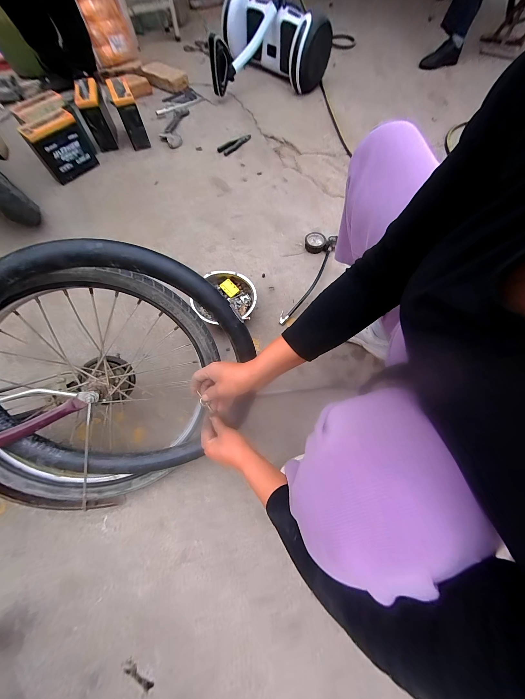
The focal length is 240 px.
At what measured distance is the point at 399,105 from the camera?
4.632ft

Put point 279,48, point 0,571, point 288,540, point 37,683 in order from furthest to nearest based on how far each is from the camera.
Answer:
1. point 279,48
2. point 0,571
3. point 37,683
4. point 288,540

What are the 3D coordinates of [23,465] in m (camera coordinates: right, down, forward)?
(-0.447, 0.218, 0.454)

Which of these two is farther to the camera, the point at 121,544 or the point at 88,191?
the point at 88,191

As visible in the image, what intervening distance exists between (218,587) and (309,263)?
35.21 inches

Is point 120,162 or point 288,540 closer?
point 288,540

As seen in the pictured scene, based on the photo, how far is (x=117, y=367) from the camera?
1.691 ft

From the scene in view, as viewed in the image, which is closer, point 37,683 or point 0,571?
point 37,683

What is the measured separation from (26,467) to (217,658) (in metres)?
0.51

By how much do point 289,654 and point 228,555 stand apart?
194 millimetres

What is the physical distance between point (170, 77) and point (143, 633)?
6.815 ft

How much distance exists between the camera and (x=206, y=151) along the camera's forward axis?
105.1 centimetres

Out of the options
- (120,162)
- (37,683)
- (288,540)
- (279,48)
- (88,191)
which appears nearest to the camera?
(288,540)

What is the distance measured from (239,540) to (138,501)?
9.55 inches

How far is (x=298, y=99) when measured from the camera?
127.1cm

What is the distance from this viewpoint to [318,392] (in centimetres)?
65.1

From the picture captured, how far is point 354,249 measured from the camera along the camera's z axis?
1.540 feet

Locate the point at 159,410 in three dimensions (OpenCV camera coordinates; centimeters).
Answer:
(-26.4, 15.7, 62.1)

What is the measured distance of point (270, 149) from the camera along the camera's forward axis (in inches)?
42.87

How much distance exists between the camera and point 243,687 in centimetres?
45.1

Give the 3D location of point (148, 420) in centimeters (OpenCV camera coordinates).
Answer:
(-28.5, 17.9, 60.8)

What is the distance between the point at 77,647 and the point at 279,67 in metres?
2.25

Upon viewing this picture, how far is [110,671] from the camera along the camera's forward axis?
0.46 meters
